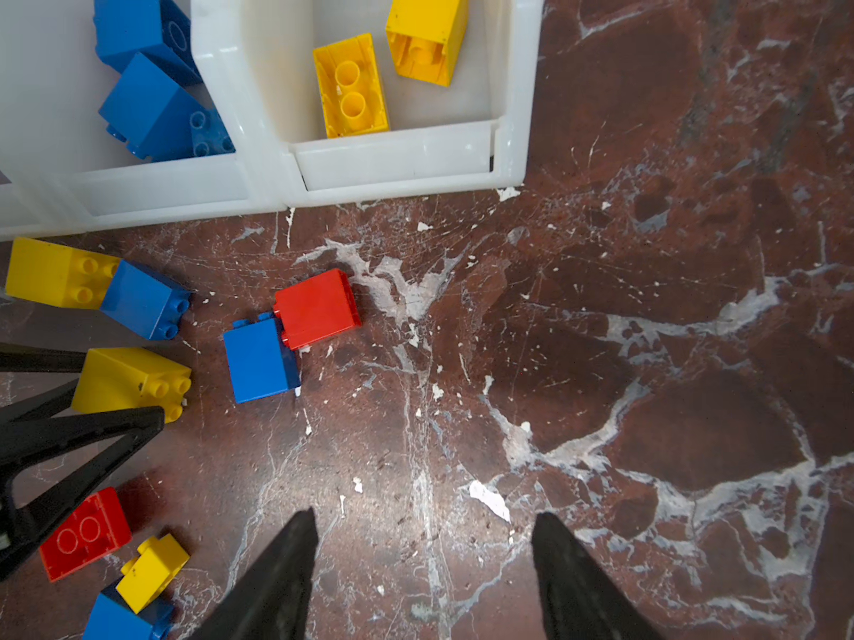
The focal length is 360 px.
(1) If you swept your gaze across the photo from one side edge to the other, which edge, left or right, should you start from to reach the yellow lego at 61,276 as early as possible?
Solution: left
(2) To slide the yellow brick at 128,378 to the nearest side edge of the photo, which way should it move, right or left?
Solution: left
(3) Is it wrong to say that the small red lego at 317,312 sits right of the yellow lego at 61,276 from the camera's point of view?
Solution: no
(4) If this photo were printed on thin paper and held up to a light, would the yellow brick at 128,378 look to the right or left of the small red lego at 317,312 when seen from the front?
Solution: left
